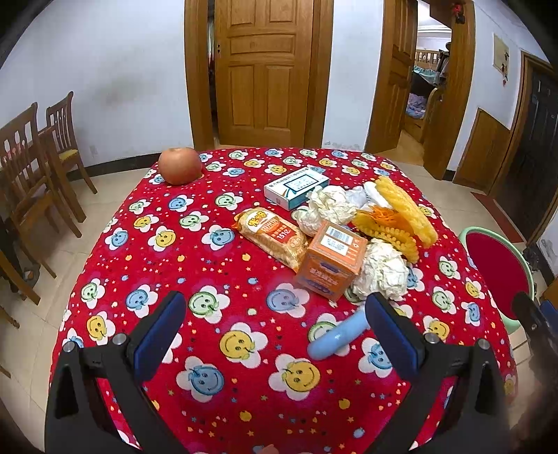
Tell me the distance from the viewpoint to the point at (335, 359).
around 5.8 inches
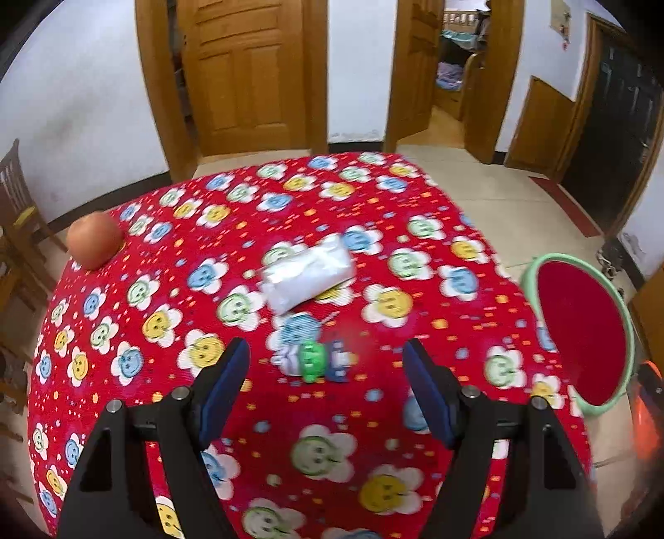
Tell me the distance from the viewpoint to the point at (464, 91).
around 82.7 inches
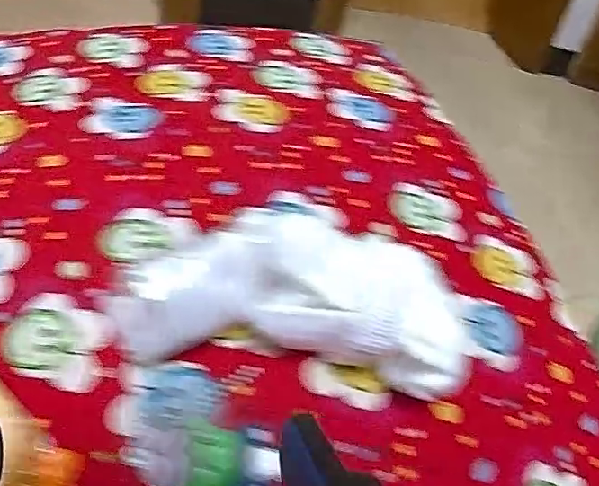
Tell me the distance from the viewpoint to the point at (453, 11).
around 84.1 inches
